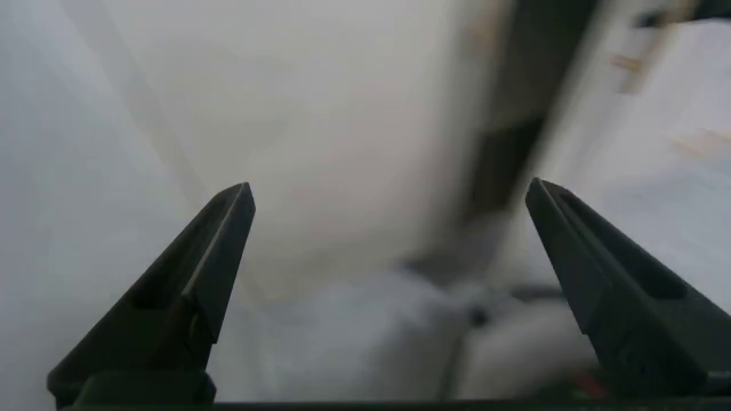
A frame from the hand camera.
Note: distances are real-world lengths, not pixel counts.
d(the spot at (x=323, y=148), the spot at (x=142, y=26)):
218mm
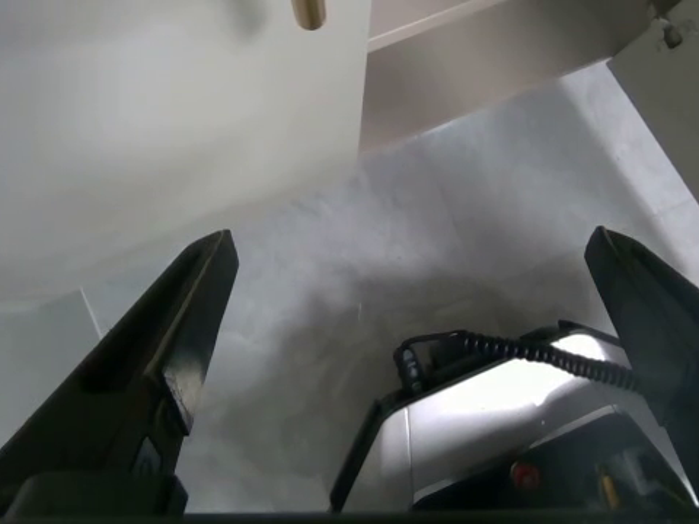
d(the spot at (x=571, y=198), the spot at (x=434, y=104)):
290mm
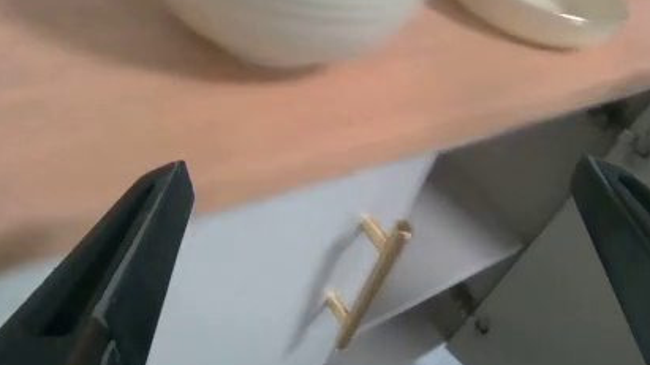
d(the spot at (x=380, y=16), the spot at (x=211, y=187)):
86mm
